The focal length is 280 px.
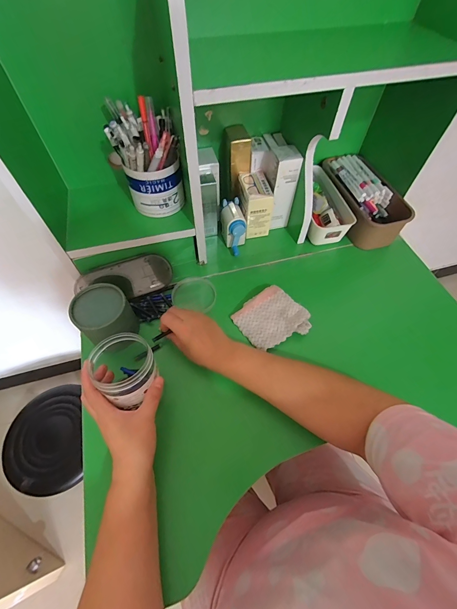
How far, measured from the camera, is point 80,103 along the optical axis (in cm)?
47.4

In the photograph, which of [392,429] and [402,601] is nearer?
[402,601]

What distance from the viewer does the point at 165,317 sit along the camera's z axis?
43.9cm

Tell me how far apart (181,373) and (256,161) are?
1.437ft

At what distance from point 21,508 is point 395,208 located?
1410 millimetres

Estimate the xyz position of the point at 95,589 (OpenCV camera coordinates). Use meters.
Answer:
(-0.136, 0.292, 0.287)

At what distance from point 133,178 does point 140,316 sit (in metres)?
0.234

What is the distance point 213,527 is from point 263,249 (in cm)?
51.2

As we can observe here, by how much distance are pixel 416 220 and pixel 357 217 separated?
1.326 metres

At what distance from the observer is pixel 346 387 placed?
378 mm

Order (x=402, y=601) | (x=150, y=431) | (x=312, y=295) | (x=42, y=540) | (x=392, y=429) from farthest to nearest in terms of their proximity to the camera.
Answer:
(x=42, y=540) > (x=312, y=295) > (x=150, y=431) > (x=392, y=429) > (x=402, y=601)

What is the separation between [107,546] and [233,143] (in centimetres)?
61.9

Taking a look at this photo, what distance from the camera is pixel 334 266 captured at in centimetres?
66.8

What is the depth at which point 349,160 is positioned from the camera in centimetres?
65.4

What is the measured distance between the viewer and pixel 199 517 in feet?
1.307

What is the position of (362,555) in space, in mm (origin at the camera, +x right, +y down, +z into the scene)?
(127, 239, 266)

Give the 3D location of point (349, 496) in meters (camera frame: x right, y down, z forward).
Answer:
(0.202, 0.321, 0.468)

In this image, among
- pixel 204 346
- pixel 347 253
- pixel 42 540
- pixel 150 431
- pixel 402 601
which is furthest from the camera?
pixel 42 540

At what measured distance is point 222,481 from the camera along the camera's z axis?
1.429 ft

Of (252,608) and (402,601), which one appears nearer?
(402,601)

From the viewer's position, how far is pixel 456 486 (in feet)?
0.820

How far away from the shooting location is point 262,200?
54.8 centimetres

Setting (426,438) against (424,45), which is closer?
(426,438)
